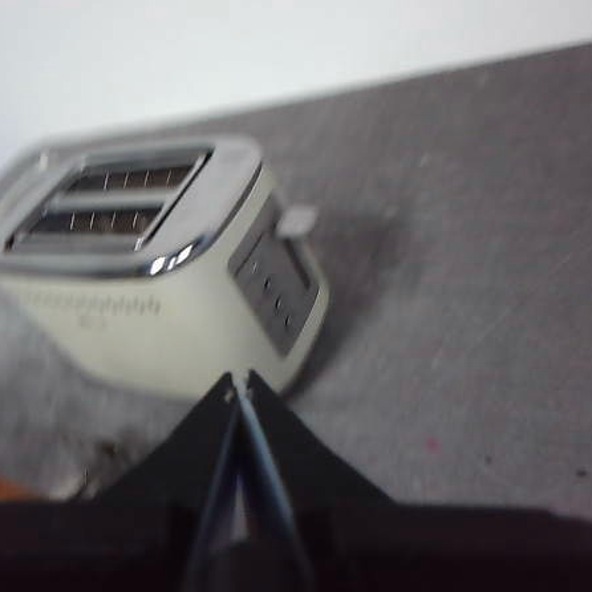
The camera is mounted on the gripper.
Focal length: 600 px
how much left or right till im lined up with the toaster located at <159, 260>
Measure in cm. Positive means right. -5.2
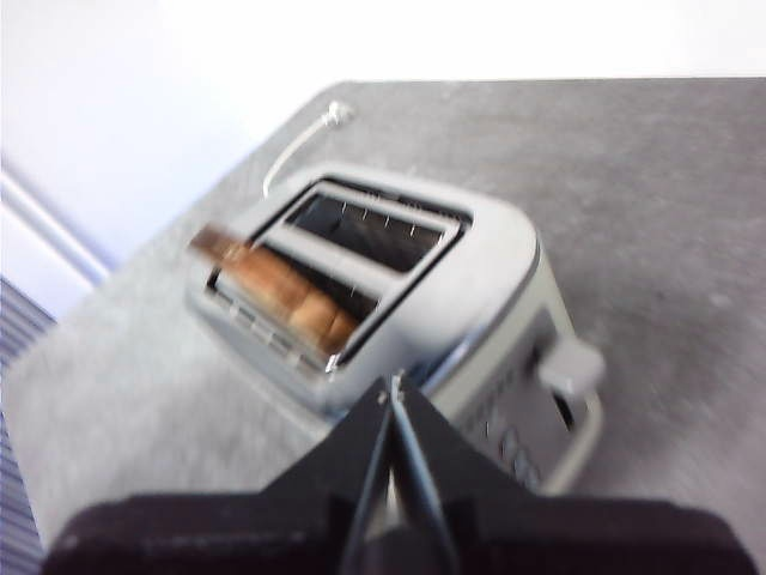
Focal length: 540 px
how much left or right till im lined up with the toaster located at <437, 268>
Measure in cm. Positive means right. +2.2
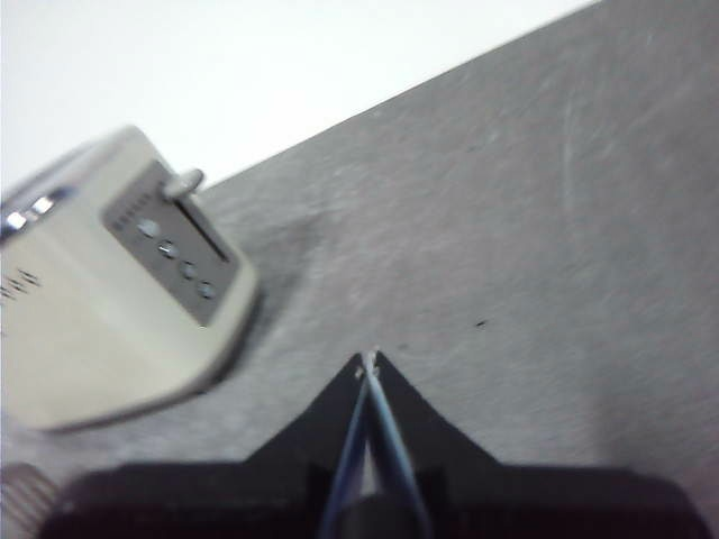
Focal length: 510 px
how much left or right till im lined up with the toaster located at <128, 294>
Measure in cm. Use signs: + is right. -16.3
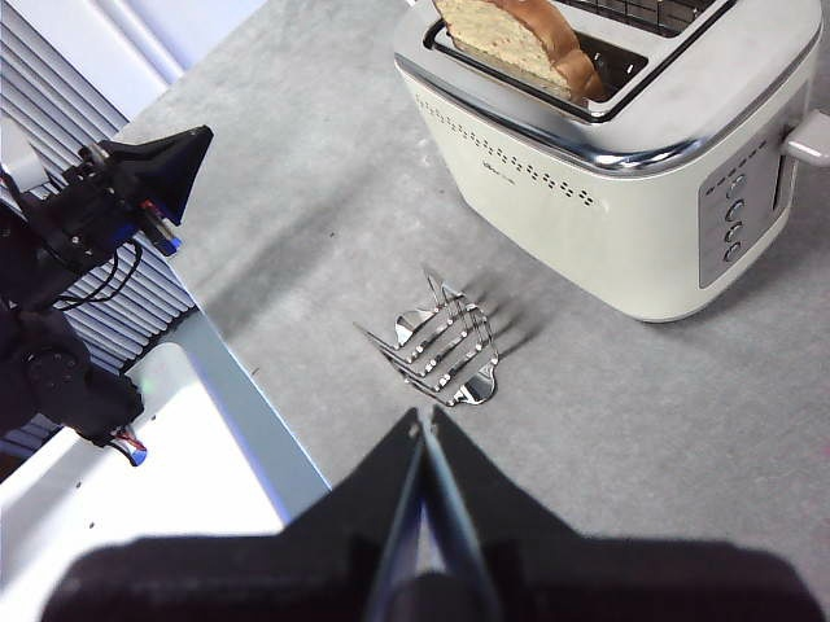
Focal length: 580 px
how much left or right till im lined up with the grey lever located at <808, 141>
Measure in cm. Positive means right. +19.6
